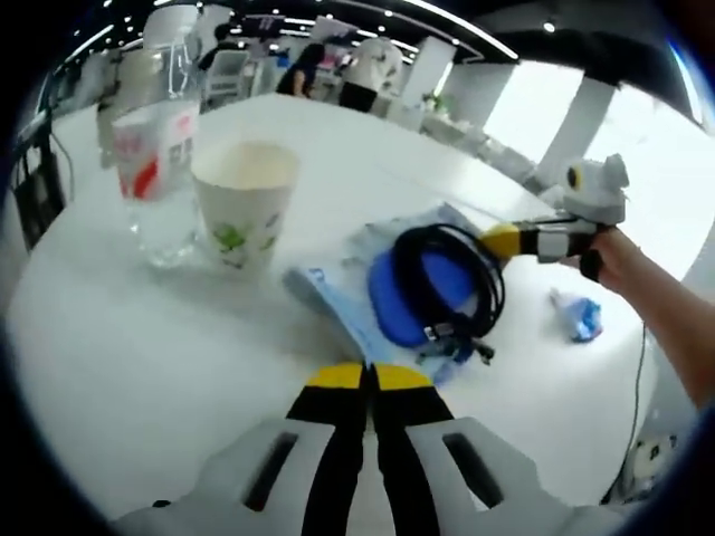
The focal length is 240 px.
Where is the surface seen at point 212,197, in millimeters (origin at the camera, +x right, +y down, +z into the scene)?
(-78, -33, 99)

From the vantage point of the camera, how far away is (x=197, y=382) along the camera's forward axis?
0.311 feet

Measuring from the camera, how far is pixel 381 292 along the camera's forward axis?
5.90 inches

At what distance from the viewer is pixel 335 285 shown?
150mm

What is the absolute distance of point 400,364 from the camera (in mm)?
133

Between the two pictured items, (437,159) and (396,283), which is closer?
(396,283)

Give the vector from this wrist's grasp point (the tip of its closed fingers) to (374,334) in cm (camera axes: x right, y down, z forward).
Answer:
(0.7, -0.7, 1.1)

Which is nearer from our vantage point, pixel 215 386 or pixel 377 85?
pixel 215 386

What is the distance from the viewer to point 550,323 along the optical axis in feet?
0.806

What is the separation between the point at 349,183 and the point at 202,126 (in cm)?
34.5

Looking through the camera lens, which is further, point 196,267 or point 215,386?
point 196,267

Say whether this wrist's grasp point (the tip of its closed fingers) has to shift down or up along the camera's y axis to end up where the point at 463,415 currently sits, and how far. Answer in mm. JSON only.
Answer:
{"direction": "down", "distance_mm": 59}

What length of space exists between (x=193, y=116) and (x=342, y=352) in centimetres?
17.6

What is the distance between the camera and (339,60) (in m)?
2.081

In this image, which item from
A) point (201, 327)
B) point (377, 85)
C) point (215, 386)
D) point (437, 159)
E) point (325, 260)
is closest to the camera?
point (215, 386)

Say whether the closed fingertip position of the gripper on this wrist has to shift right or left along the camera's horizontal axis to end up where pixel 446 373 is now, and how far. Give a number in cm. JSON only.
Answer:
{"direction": "right", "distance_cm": 5.7}

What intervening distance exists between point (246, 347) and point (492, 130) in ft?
15.036

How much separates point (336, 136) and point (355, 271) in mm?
405

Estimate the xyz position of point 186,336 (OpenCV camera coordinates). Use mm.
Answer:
(-111, 46, 109)

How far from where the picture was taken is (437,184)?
1.423ft

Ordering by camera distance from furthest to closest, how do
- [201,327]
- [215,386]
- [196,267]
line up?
[196,267] → [201,327] → [215,386]

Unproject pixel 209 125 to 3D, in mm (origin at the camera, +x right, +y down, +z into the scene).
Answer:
(-314, -272, 338)

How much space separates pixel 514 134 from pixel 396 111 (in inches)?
78.87

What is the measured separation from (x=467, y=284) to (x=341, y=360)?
0.115 metres

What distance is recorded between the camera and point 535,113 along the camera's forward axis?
233.1 cm

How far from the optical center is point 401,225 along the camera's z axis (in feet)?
0.649

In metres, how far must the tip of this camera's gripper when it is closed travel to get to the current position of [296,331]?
0.047
